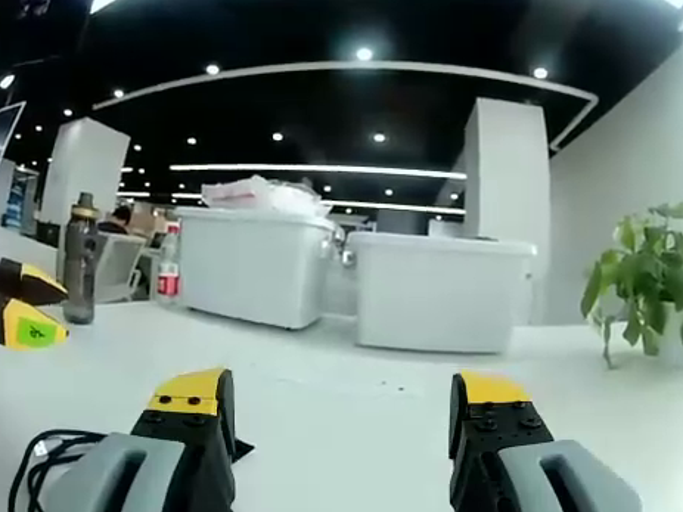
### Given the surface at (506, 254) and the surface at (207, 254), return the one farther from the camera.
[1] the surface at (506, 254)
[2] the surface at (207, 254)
[2] the surface at (207, 254)

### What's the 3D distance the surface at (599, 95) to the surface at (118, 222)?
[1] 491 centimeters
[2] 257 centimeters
[1] 491 centimeters

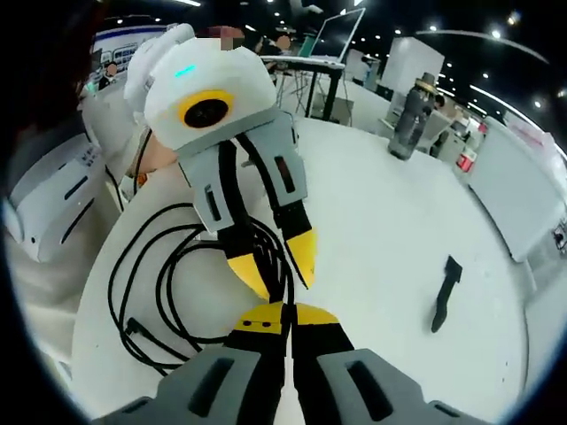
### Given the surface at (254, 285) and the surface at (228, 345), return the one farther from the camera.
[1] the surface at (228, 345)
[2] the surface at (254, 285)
[2] the surface at (254, 285)

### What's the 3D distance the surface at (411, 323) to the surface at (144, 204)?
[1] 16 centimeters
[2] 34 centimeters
[2] 34 centimeters

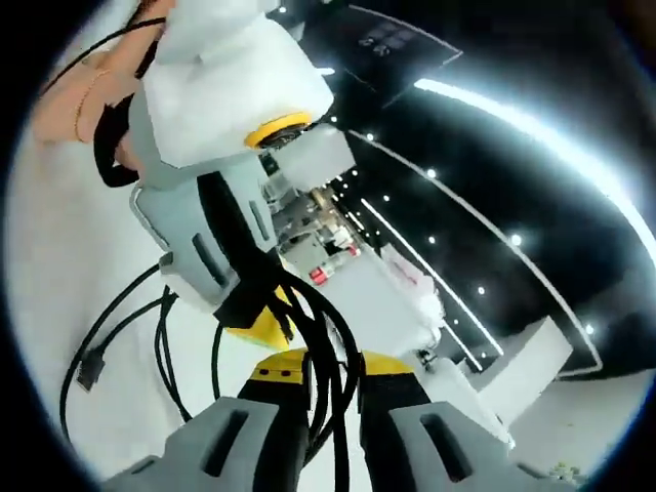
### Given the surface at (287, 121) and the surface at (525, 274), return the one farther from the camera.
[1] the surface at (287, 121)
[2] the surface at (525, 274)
[2] the surface at (525, 274)

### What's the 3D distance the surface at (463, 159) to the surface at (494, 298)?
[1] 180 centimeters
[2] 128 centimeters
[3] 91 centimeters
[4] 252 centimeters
[4] 252 centimeters

